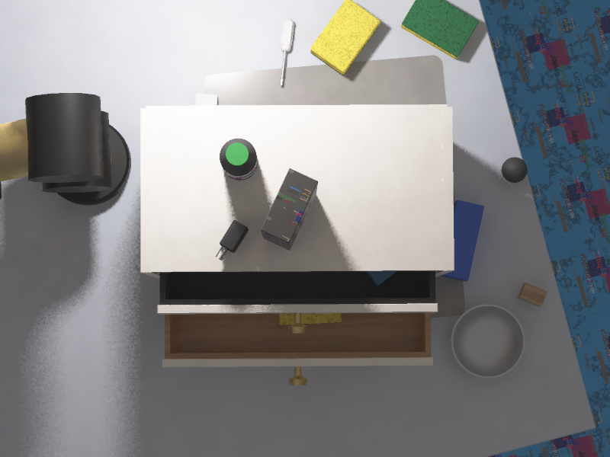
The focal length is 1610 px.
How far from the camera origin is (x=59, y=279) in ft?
8.167

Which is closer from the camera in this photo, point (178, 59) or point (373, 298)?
point (373, 298)

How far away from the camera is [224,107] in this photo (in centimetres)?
223.2

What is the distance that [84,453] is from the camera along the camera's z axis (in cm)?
247.3

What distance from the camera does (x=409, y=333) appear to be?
7.820ft

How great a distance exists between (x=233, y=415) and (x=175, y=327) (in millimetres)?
189

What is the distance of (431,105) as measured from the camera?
223.4cm

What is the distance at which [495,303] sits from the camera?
249.1cm

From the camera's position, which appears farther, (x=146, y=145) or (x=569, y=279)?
(x=569, y=279)

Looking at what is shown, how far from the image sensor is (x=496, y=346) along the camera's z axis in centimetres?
248.3

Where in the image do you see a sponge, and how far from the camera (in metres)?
(345, 36), 2.478 metres

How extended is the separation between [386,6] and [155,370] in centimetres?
67.2

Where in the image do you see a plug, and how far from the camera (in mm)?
(232, 238), 2184 mm

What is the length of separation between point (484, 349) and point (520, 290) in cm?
10.8

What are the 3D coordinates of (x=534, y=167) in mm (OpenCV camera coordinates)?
(452, -120, 3176)

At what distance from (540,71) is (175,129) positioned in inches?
45.99

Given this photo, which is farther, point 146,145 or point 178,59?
point 178,59

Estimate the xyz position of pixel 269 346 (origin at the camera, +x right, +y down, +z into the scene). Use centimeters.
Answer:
(-5.2, 17.4, 238.1)

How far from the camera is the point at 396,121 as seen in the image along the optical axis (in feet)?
7.325
